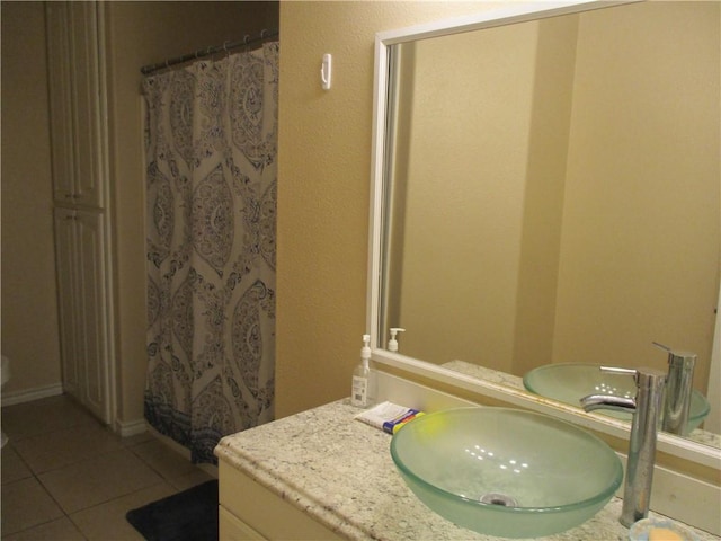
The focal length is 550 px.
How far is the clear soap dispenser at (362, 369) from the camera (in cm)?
141.8
